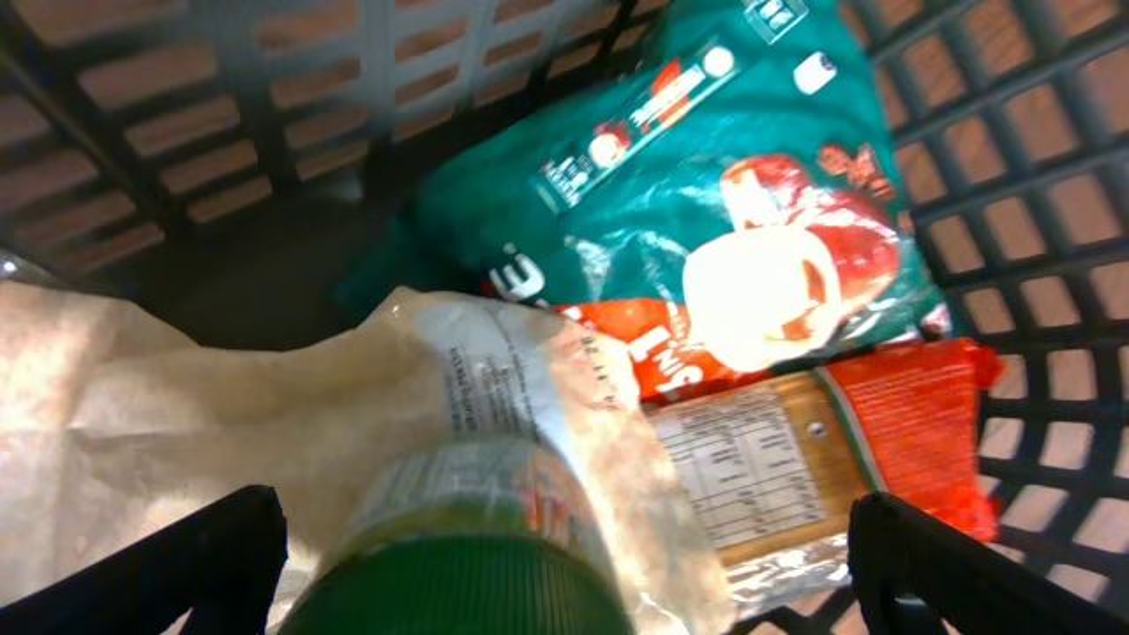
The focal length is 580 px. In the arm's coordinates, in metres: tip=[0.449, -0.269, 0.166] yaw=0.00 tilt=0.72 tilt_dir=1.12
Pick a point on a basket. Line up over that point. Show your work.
Basket: at (201, 112)
Going straight down, the gripper lands at: (531, 507)
Error right in the picture ≈ -0.074 m
Error up in the picture ≈ 0.091 m
Picture right, in the arm's axes = (cos(yaw), sin(yaw)) = (cos(0.00), sin(0.00)) = (1.000, 0.000)
Picture up, in the arm's axes = (-sin(yaw), cos(yaw)) = (0.000, 1.000)
Move = error right × picture right + error up × picture up = -0.074 × (1.000, 0.000) + 0.091 × (0.000, 1.000) = (-0.074, 0.091) m
New position = tip + move = (0.449, -0.269) + (-0.074, 0.091) = (0.375, -0.178) m
Length of the move = √((-0.074)² + 0.091²) = 0.117 m
Already lined up (within 0.02 m)? 0.117 ≥ 0.02, so no
